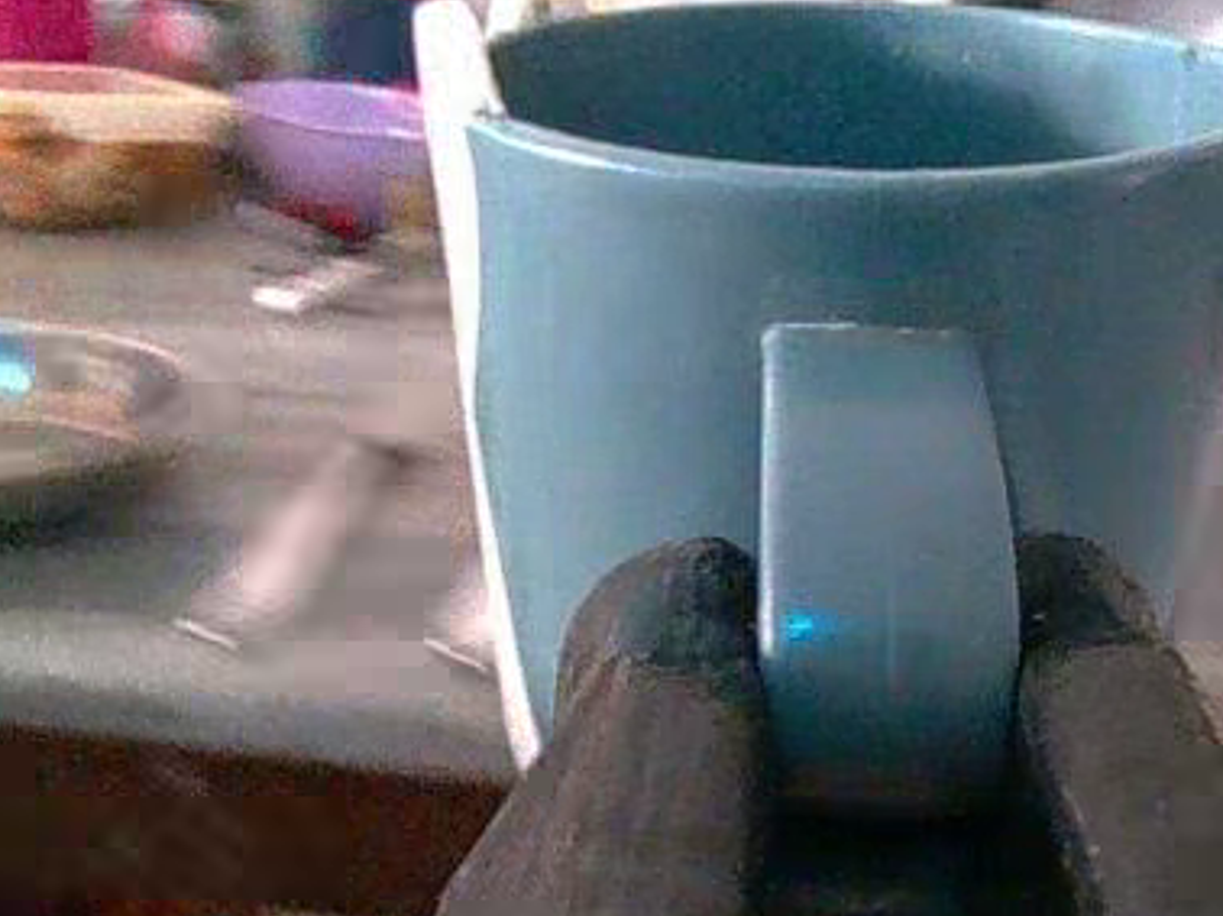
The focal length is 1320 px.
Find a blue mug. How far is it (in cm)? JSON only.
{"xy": [859, 377], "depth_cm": 8.6}
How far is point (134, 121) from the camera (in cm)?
66.4
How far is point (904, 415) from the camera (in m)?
0.08
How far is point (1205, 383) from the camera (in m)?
0.12
